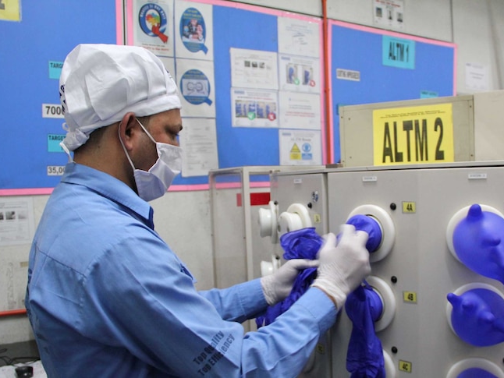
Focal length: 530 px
Q: Check whether the width of the white face mask is under 0.6ft.
A: No
B: Yes
A: B
Q: Find the depth of the white face mask.
A: 4ft
B: 7ft
C: 3ft
A: A
Q: Looking at this photo, what's the depth of the blue rubber glove seen at (303, 277)?
A: 5ft
B: 3ft
A: A
